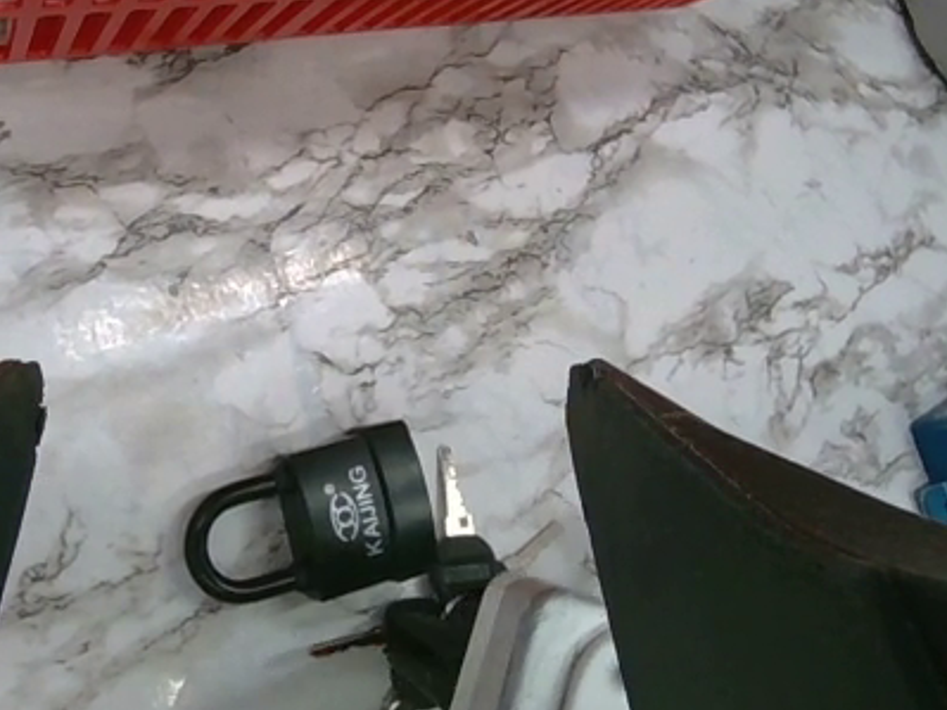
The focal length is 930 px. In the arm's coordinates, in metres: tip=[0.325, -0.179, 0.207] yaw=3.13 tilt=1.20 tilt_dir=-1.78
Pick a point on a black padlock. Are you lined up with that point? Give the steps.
Black padlock: pixel (352, 492)
Spot straight below the gripper: (66, 459)
Error right in the image ≈ 0.095 m
Error up in the image ≈ -0.010 m
Image right, in the arm's axes = (cos(yaw), sin(yaw)) = (cos(3.13), sin(3.13)) = (-1.000, 0.012)
Image up, in the arm's axes = (-sin(yaw), cos(yaw)) = (-0.012, -1.000)
Move = error right × image right + error up × image up = 0.095 × (-1.000, 0.012) + (-0.010) × (-0.012, -1.000) = (-0.095, 0.011) m
New position = tip + move = (0.325, -0.179) + (-0.095, 0.011) = (0.230, -0.168) m
Length of the move = √((-0.095)² + 0.011²) = 0.096 m
Lined up (within 0.02 m)? 0.096 ≥ 0.02, so no
